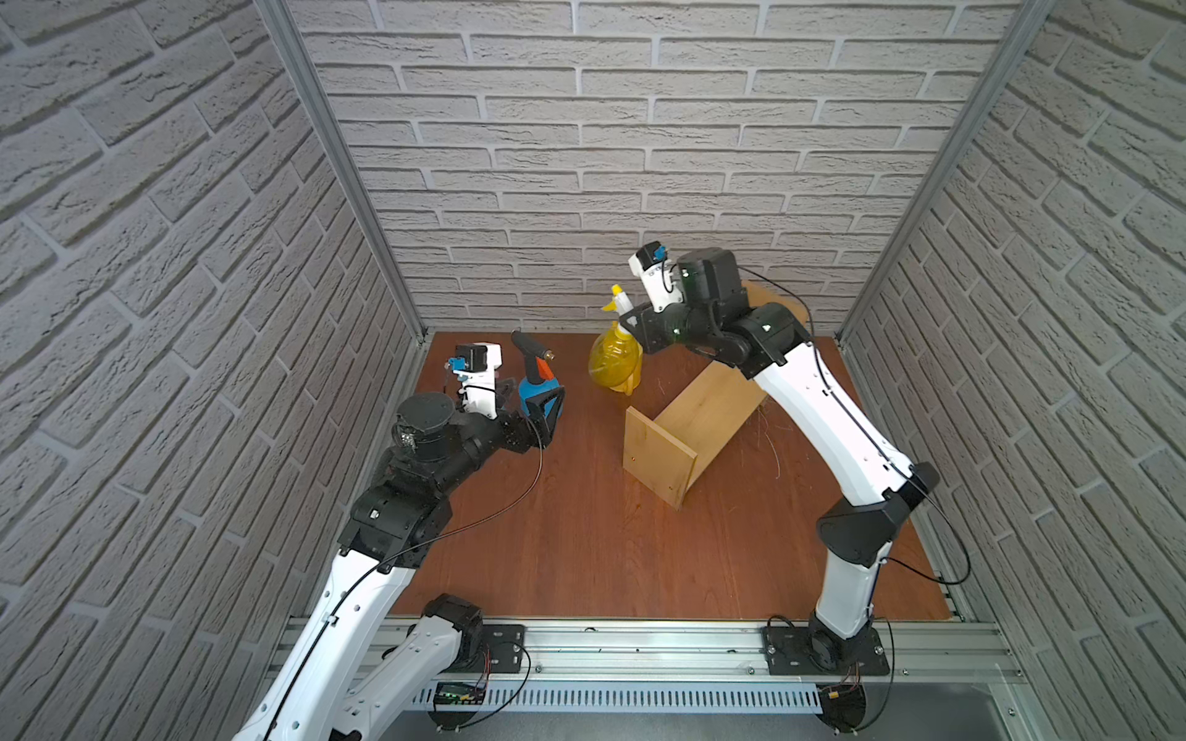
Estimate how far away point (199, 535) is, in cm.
60.0
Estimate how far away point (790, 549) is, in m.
0.869
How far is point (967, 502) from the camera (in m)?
0.842
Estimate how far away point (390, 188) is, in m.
0.952
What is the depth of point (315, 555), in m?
0.849
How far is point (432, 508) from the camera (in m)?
0.465
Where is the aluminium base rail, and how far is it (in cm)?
(592, 654), 77.4 cm
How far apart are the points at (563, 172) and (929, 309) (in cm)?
82.4
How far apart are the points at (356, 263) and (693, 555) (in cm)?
92.7
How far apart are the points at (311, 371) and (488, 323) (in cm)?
50.4
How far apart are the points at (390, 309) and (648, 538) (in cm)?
83.8
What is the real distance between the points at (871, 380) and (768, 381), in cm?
82.3
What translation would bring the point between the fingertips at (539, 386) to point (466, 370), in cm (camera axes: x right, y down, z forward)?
-6.8, -2.2, -11.8
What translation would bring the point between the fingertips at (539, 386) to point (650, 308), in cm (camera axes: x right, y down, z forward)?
15.8, -11.0, -1.8
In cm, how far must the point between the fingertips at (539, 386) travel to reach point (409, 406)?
21.0
